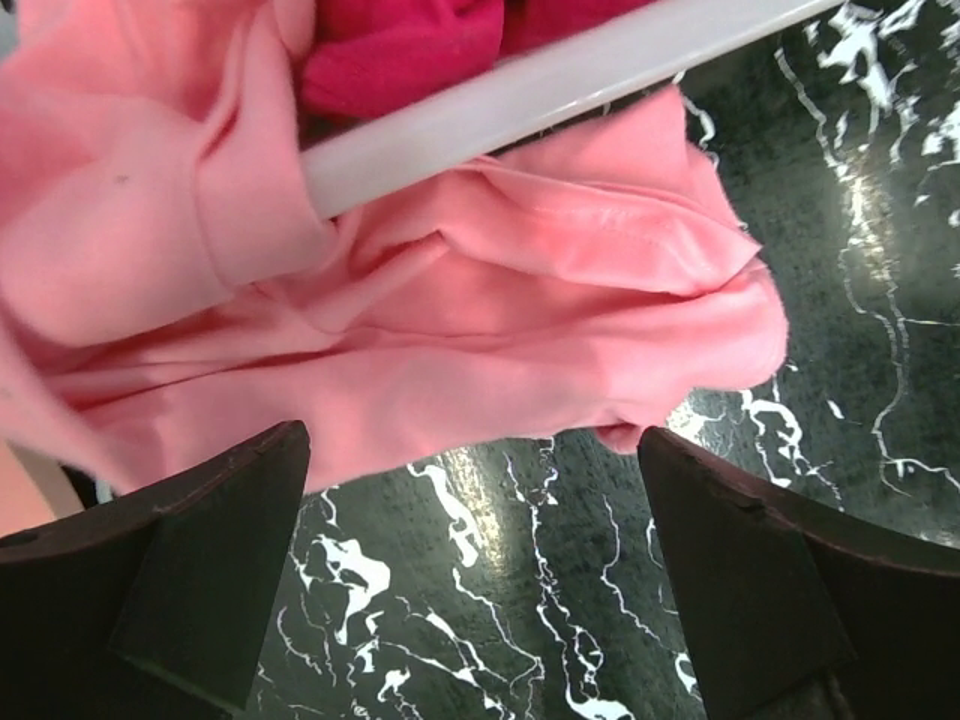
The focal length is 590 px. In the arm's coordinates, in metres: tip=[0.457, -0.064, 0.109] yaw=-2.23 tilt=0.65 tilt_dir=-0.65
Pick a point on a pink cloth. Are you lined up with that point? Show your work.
Pink cloth: pixel (572, 281)
Spot straight below the gripper: (475, 408)
Error right in the picture ~ 0.028 m
Error up in the picture ~ 0.038 m
Picture right, in the arm's axes = (cos(yaw), sin(yaw)) = (cos(-2.23), sin(-2.23)) = (-0.612, -0.790)
Picture up, in the arm's axes = (-sin(yaw), cos(yaw)) = (0.790, -0.612)
Move = error right * picture right + error up * picture up = 0.028 * (-0.612, -0.790) + 0.038 * (0.790, -0.612) = (0.013, -0.045) m
Target = tip + move = (0.457, -0.064) + (0.013, -0.045) = (0.470, -0.109) m
Length of the move = sqrt(0.013**2 + (-0.045)**2) = 0.047 m
Lined up (within 0.02 m)? 0.047 >= 0.02, so no
